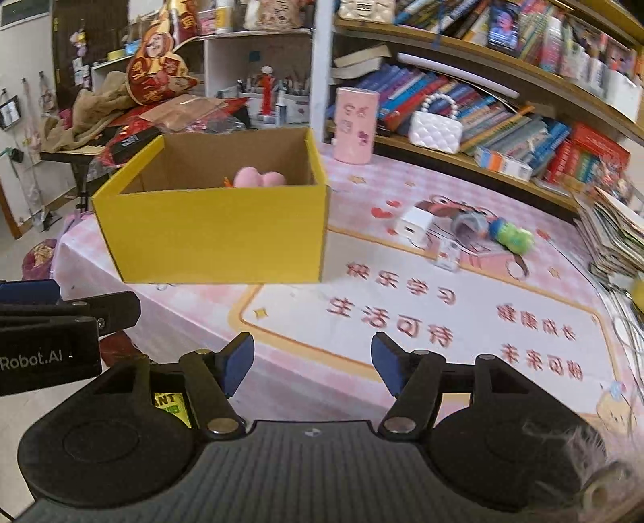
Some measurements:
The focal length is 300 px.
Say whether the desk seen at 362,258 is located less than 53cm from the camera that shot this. Yes.
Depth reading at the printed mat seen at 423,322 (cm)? 30.4cm.
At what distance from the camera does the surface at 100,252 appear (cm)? 35.9cm.
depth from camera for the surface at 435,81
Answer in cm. 60.0cm.
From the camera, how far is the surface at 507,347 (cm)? 27.7cm.
